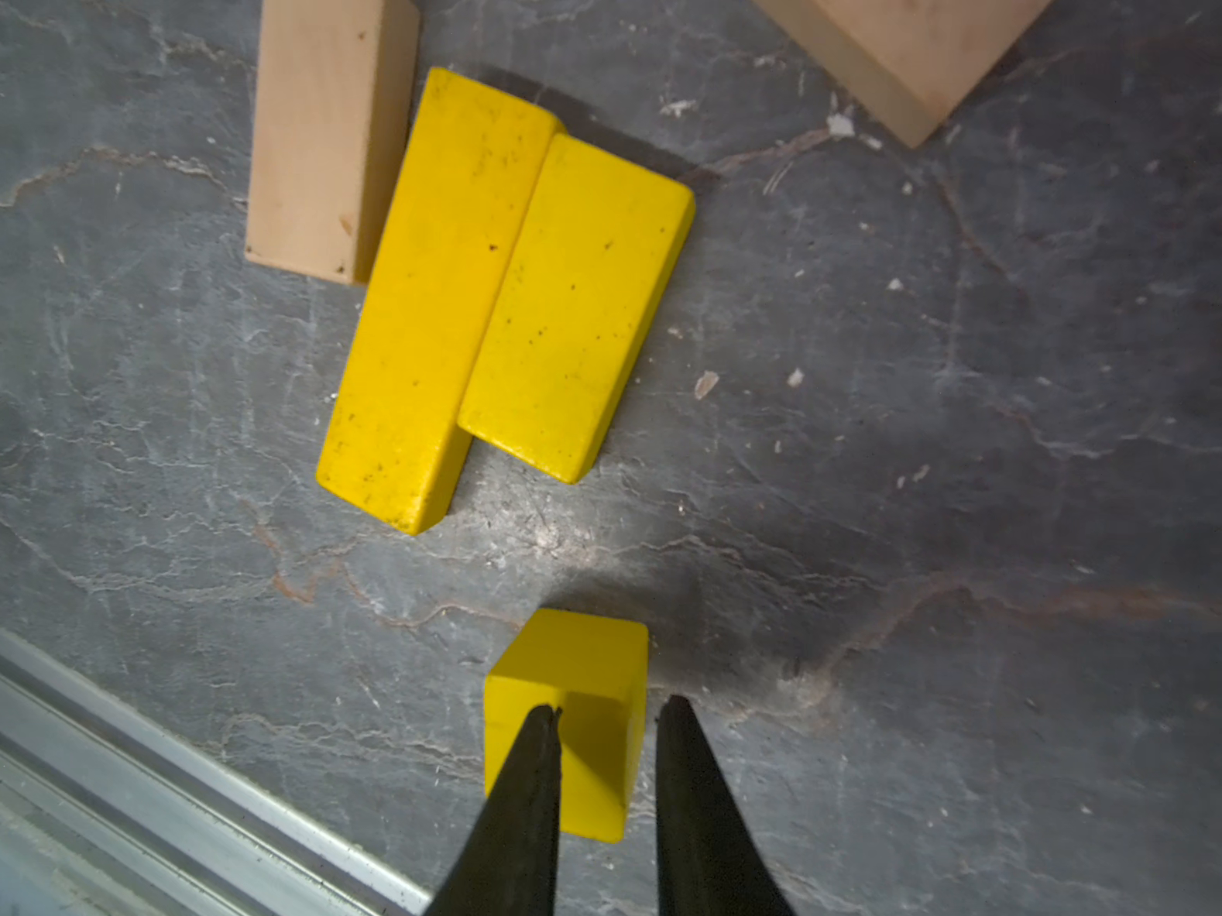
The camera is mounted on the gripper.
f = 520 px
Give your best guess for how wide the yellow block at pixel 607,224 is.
3.1 cm

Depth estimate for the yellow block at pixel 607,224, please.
10.3 cm

